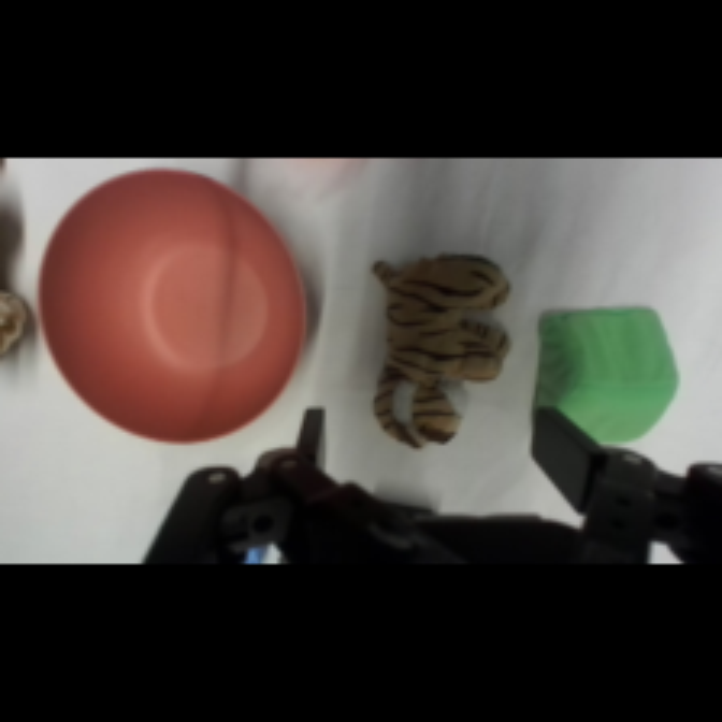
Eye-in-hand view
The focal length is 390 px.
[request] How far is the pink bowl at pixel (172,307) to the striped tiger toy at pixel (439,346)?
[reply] 21.2 centimetres
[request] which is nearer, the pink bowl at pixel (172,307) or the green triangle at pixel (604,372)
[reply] The green triangle
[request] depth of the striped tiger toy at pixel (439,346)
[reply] 24.6 centimetres
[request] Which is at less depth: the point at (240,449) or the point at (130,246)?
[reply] The point at (130,246)
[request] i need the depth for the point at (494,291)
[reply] 22.6 centimetres
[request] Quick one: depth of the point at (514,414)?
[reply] 31.3 centimetres
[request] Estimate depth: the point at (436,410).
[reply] 26.4 centimetres
